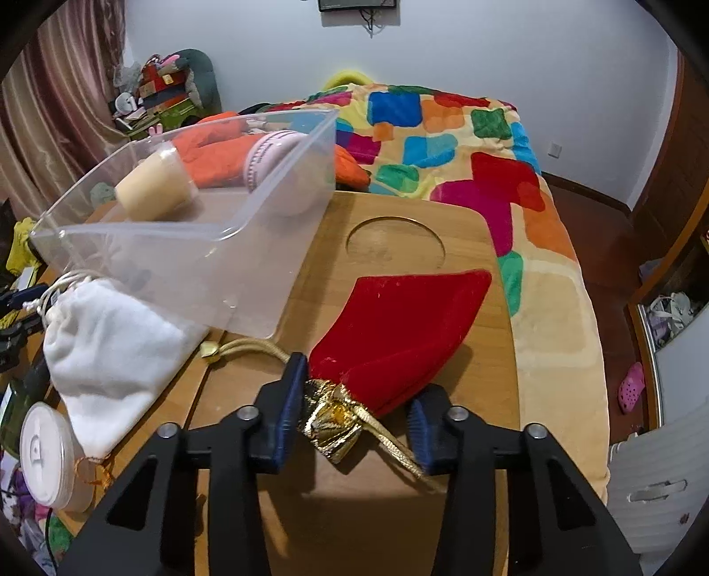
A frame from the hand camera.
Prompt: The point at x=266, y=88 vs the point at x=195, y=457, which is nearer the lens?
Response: the point at x=195, y=457

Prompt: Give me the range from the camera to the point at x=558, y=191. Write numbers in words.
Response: one hundred thirty-two centimetres

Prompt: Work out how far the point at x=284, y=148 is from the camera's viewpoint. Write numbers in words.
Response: fifteen centimetres

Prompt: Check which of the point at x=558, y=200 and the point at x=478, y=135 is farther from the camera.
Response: the point at x=558, y=200

